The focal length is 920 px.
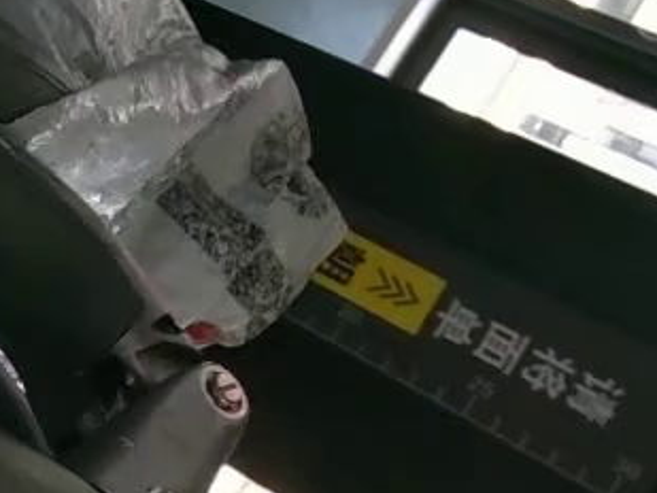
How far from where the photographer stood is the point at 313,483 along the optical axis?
28.1cm

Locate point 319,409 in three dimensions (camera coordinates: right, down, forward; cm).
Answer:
(-0.3, 5.2, 29.0)

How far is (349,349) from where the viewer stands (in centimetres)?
29.6

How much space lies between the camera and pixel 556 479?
0.275 metres

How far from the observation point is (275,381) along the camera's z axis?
295mm

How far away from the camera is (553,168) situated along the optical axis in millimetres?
315

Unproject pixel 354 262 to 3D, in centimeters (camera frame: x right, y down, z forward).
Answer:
(0.8, 0.6, 30.7)

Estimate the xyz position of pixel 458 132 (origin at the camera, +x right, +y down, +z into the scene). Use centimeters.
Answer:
(4.3, -3.8, 32.3)

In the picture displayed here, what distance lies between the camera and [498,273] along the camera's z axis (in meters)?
0.302

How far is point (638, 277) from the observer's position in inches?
11.73

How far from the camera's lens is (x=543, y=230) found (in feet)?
1.006

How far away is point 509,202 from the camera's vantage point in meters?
0.311
